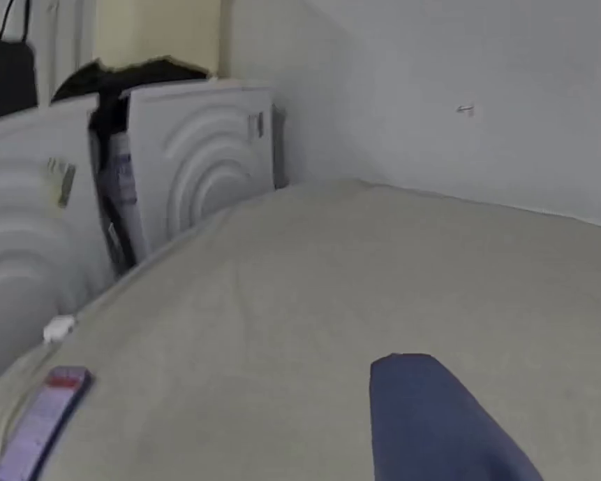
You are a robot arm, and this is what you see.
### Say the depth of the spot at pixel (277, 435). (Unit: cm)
32.1 centimetres

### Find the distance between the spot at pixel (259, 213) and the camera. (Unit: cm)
94.8 centimetres

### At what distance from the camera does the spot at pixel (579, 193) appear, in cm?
97.6 centimetres

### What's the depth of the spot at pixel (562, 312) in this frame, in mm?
440 millimetres

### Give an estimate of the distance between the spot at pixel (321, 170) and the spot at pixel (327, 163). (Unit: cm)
3.5 centimetres

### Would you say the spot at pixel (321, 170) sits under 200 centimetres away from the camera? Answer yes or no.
Yes

